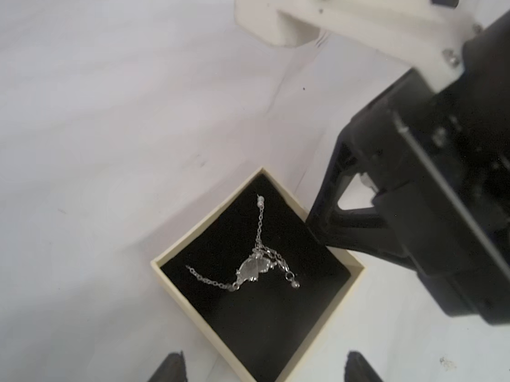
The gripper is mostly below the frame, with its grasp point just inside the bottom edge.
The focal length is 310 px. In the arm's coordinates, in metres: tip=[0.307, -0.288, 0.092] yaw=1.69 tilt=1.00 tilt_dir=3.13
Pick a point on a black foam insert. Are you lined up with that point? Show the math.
Black foam insert: pixel (262, 319)
Going straight down, the gripper lands at: (239, 376)
Offset right in the image ≈ 0.010 m
Offset up in the image ≈ 0.024 m
Image right, in the arm's axes = (cos(yaw), sin(yaw)) = (cos(1.69), sin(1.69)) = (-0.119, 0.993)
Image up, in the arm's axes = (-sin(yaw), cos(yaw)) = (-0.993, -0.119)
Move = offset right * image right + offset up * image up = 0.010 * (-0.119, 0.993) + 0.024 * (-0.993, -0.119) = (-0.025, 0.007) m
Target = tip + move = (0.307, -0.288) + (-0.025, 0.007) = (0.282, -0.281) m
Distance to move = sqrt((-0.025)^2 + 0.007^2) = 0.026 m
Lined up (within 0.02 m)? 0.026 >= 0.02, so no
